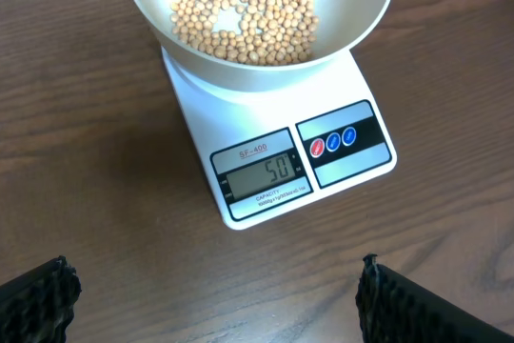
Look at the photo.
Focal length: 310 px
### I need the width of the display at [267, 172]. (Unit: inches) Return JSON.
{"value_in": 0.8}

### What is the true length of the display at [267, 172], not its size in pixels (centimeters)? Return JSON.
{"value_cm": 5.0}

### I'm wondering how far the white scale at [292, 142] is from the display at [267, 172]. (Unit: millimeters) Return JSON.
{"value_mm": 32}

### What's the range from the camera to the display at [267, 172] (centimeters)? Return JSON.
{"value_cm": 24.0}

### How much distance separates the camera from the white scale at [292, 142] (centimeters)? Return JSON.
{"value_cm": 24.4}

